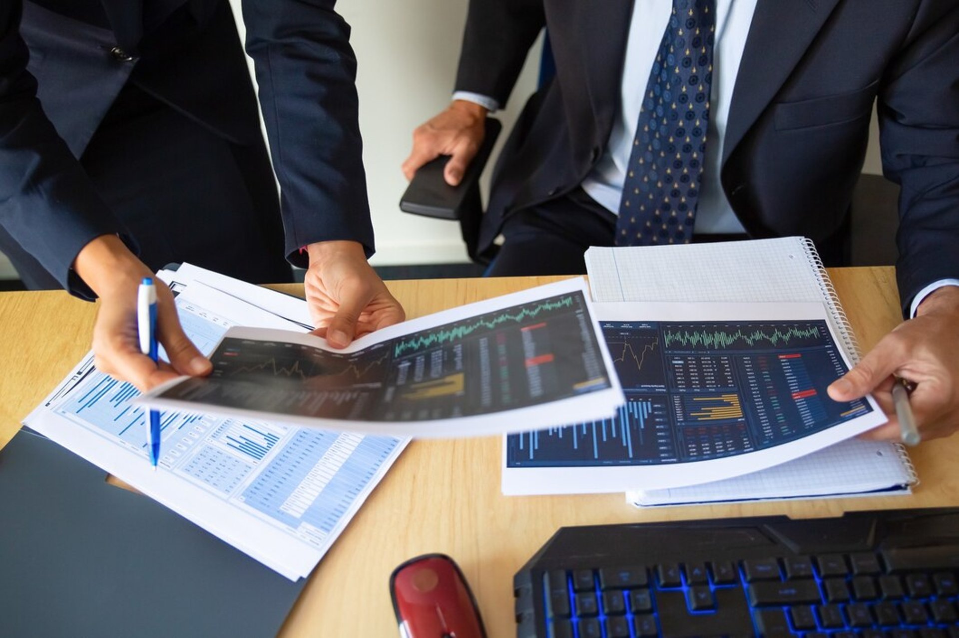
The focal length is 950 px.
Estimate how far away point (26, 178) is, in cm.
68.5
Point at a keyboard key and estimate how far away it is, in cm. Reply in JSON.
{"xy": [704, 622], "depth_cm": 52.3}
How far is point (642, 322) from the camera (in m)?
0.69
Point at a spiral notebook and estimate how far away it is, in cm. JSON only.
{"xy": [752, 285], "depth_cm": 71.9}
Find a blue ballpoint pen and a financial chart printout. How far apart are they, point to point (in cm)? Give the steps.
Blue ballpoint pen: pixel (150, 350), depth ≈ 59.7 cm
Financial chart printout: pixel (414, 367), depth ≈ 58.0 cm
Offset across the image ≈ 16.8 cm
Depth offset = 59.7 − 58.0 = 1.7 cm
Total distance = √(offset across the image² + depth offset²) = √(16.8² + 1.7²) = 16.9 cm
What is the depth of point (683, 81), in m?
0.83
